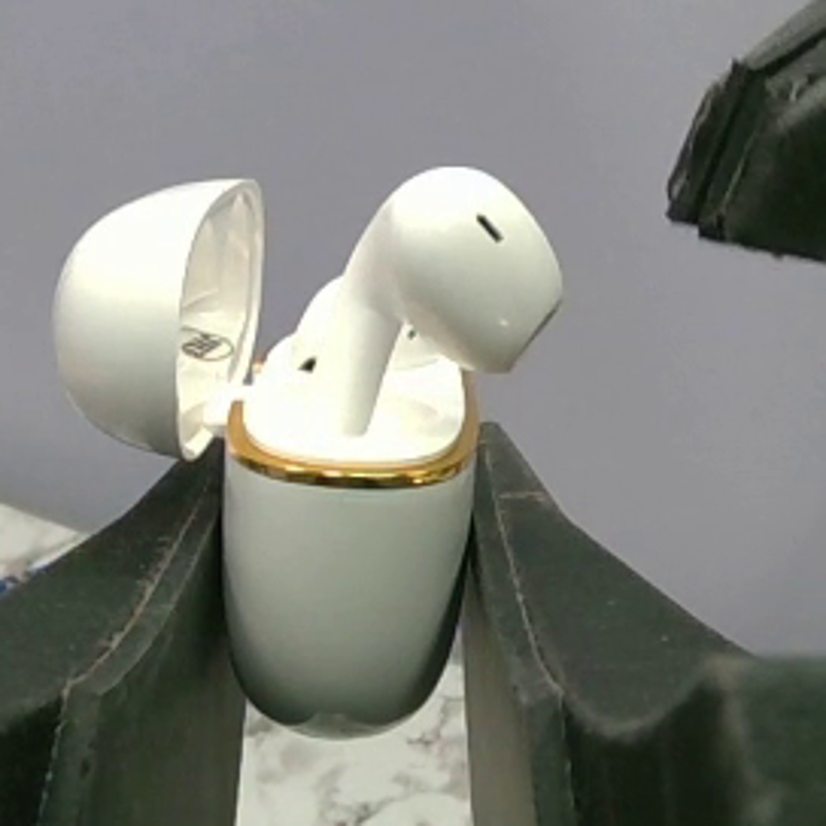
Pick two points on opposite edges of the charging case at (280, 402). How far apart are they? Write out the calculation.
Actual size: about 5.6 cm
Edge pixels: (156, 193), (439, 671)
Apparent size = sqrt((439 - 156)^2 + (671 - 193)^2) = 555 px
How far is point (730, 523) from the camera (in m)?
0.751
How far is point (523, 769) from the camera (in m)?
0.069
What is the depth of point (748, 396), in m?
0.728
